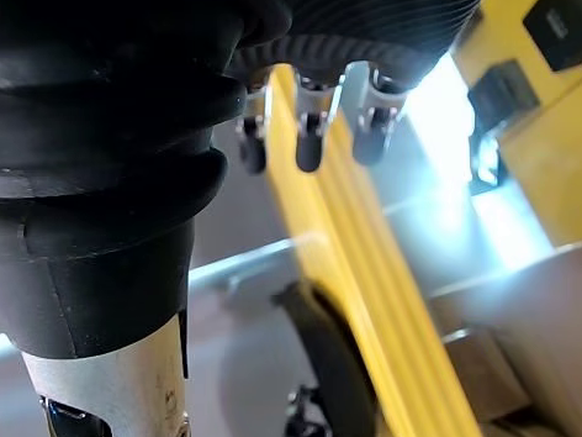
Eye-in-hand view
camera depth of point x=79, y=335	7 centimeters
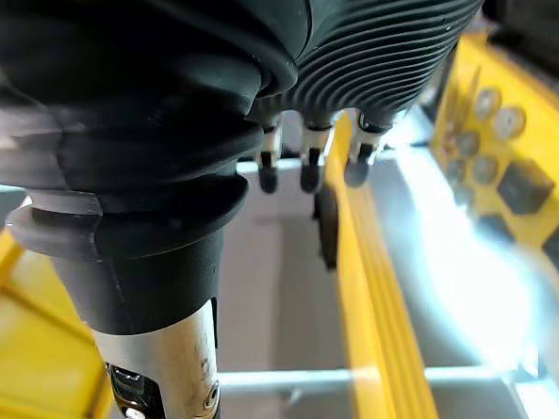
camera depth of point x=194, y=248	8 centimeters
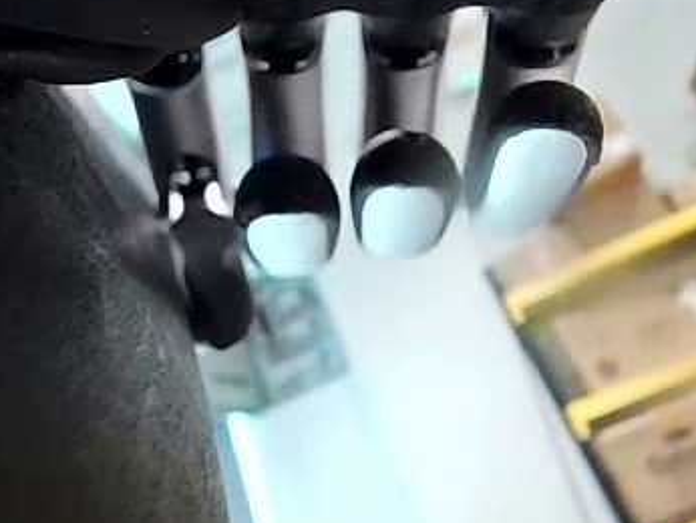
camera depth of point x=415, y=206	12 centimeters
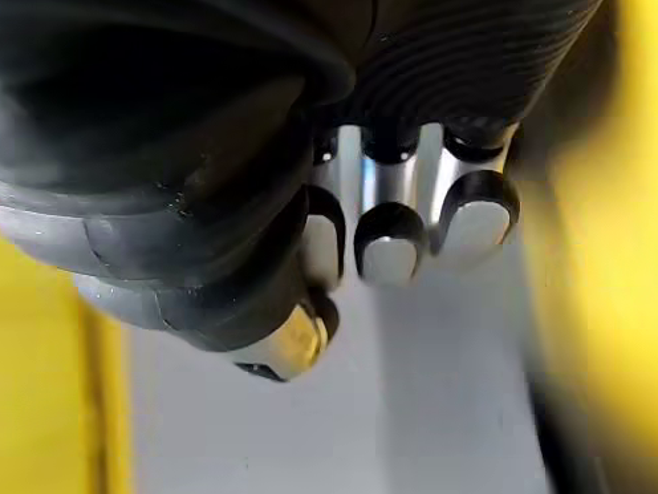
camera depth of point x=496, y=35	8 centimeters
